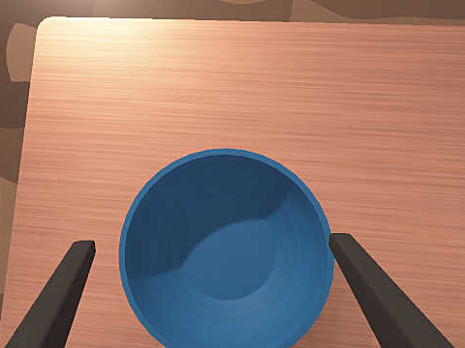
does the bowl @ (226, 253) fall within 5 cm of gripper tips
(Y/N)
Answer: N.
how far should the hand go to the side and up or down to be in front of pixel (181, 313)
(Unit: cm)
Answer: 1.3 cm to the left and 6.7 cm down.
What is the two-direction offset between the gripper axis and pixel (339, 77), in cm?
Answer: 7.5 cm to the right and 3.9 cm up.
Horizontal alignment with pixel (72, 154) requires moving which way, left or right?
Answer: Left.
How far does the hand have to reach forward to get level with pixel (72, 154), in cm?
Answer: 10.3 cm.
